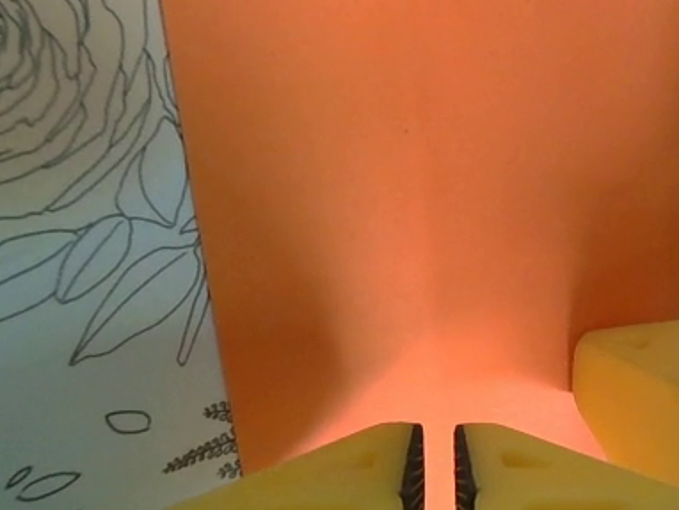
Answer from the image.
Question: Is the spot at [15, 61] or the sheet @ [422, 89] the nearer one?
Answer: Closer: the spot at [15, 61]

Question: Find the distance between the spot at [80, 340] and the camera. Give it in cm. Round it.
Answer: Roughly 8 cm.

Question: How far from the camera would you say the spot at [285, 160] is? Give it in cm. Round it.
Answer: Around 9 cm.

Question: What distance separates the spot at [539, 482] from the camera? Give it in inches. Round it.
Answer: Roughly 3 in.

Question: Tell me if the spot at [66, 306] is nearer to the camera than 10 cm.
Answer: Yes.

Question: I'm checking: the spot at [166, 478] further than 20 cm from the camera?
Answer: No.

